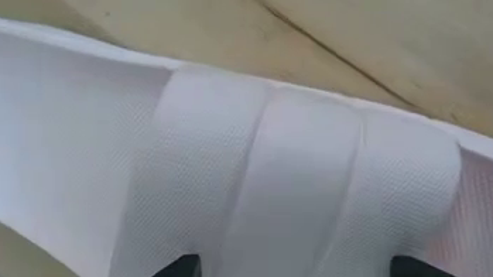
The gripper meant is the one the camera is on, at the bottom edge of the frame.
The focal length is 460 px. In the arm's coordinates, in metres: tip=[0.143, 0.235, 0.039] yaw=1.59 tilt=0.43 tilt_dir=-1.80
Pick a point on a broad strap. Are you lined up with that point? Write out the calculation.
Broad strap: at (283, 212)
Where the gripper would land: (327, 255)
Offset right in the image ≈ -0.012 m
Offset up in the image ≈ 0.011 m
Image right, in the arm's axes = (cos(yaw), sin(yaw)) = (cos(1.59), sin(1.59)) = (-0.019, 1.000)
Image up, in the arm's axes = (-sin(yaw), cos(yaw)) = (-1.000, -0.019)
Move = offset right * image right + offset up * image up = -0.012 * (-0.019, 1.000) + 0.011 * (-1.000, -0.019) = (-0.011, -0.012) m
Target = tip + move = (0.143, 0.235) + (-0.011, -0.012) = (0.132, 0.223) m
Length of the move = sqrt((-0.011)^2 + (-0.012)^2) = 0.016 m
Lined up (within 0.02 m)? 0.016 < 0.02, so yes
